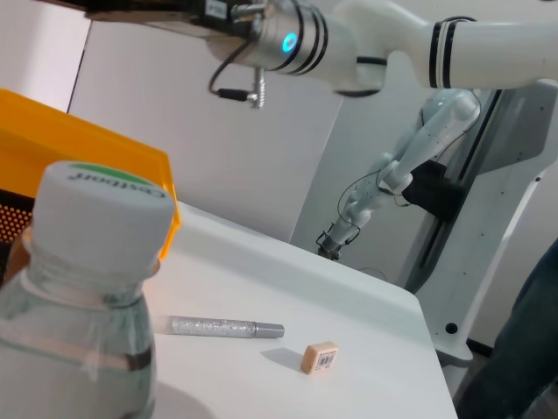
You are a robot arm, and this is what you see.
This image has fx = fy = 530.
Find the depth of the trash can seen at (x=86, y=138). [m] 0.508 m
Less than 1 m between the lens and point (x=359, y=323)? Yep
